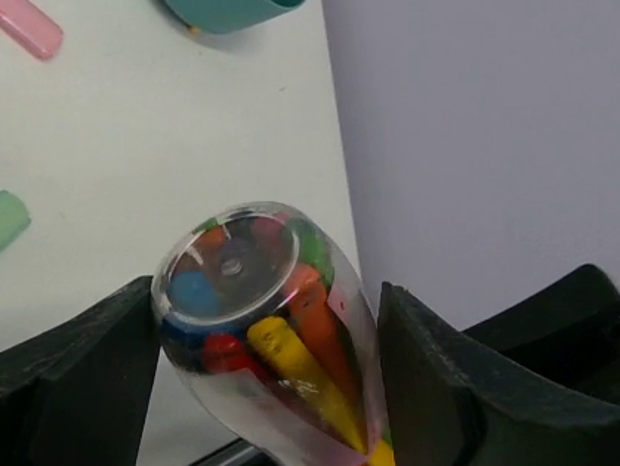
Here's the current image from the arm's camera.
> which is nearer, the point at <40, 355> or the point at <160, 446>
the point at <40, 355>
> How far is the point at <274, 175> from where the picture was taken?
23.6 inches
> distance camera the point at <246, 147>
22.3 inches
> Going by depth from the camera, is the point at <45, 292> the nearer one relative to the point at <568, 240>? (yes/no)
yes
> depth of the point at <435, 67>
28.2 inches
> How far is the point at <435, 67> from the point at <274, 175>?
10.5 inches
> What is the direct line distance between the point at <568, 240> and the point at <45, 292>?
21.1 inches
